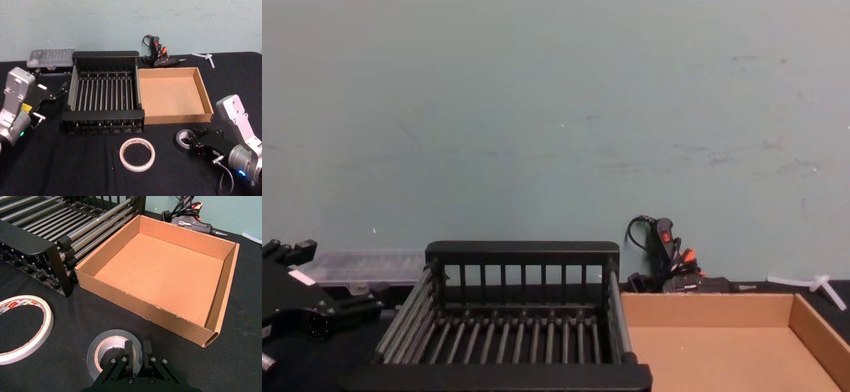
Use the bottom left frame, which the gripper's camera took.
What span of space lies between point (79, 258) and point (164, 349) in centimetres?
17.7

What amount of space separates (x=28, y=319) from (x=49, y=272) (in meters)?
0.074

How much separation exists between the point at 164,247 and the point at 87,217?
7.76 inches

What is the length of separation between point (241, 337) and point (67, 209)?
0.460m

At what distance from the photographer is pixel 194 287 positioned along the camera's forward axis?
265 mm

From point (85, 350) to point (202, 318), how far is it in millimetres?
163

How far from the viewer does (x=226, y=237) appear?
362 mm

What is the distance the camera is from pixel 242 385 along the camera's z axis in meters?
0.176

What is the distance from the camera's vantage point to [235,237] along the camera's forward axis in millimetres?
368

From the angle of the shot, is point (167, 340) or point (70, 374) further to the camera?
point (167, 340)

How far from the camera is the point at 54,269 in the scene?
19.7 centimetres

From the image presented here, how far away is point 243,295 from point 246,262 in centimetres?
9.5

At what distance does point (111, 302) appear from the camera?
241 mm

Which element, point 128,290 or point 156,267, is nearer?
point 128,290

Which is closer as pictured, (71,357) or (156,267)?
(71,357)

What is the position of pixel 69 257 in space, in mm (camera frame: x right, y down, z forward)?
(-87, -54, 223)

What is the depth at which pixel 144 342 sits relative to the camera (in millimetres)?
172

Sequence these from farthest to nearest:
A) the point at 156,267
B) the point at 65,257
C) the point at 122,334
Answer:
the point at 156,267 > the point at 65,257 > the point at 122,334

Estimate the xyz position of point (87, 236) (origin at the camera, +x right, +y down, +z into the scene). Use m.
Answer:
(-0.066, -0.089, 0.236)

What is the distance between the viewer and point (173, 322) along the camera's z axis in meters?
0.198

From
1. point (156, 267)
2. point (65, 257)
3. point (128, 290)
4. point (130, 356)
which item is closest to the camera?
point (130, 356)

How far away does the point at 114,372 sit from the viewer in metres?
0.142

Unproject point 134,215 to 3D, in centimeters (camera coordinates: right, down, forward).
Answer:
(0.5, -16.7, 33.1)
